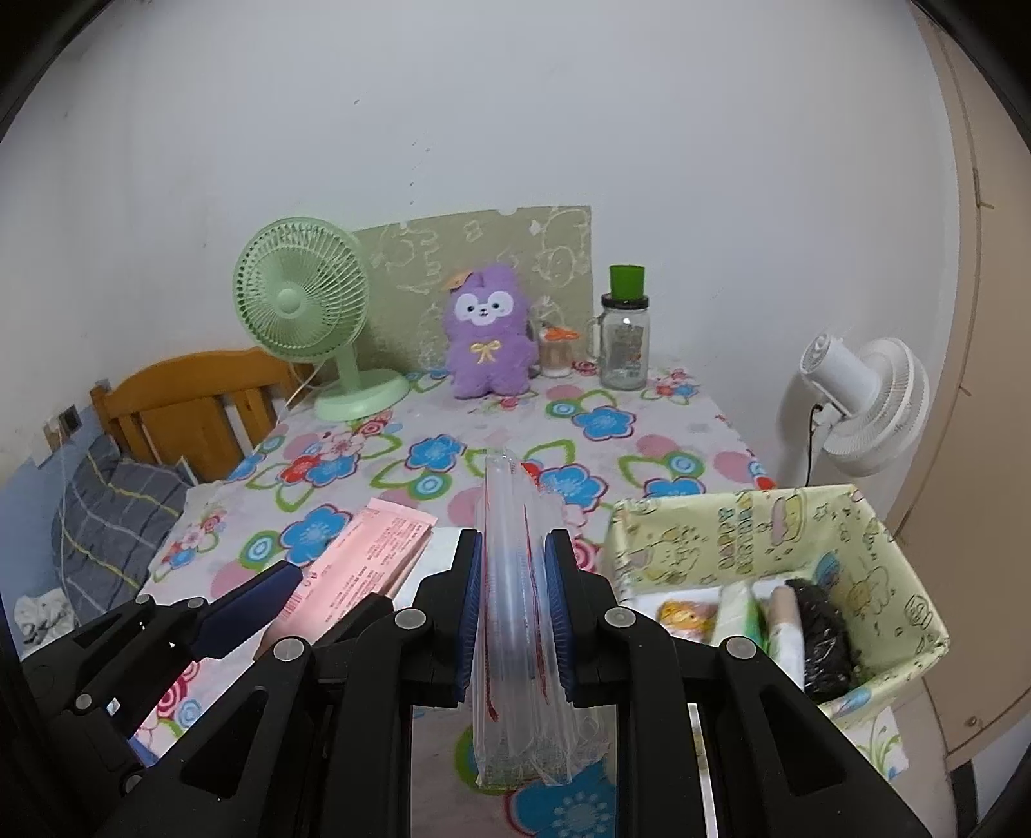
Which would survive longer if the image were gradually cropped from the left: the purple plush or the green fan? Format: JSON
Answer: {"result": "the purple plush"}
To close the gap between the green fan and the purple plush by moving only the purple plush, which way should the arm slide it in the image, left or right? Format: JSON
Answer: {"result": "left"}
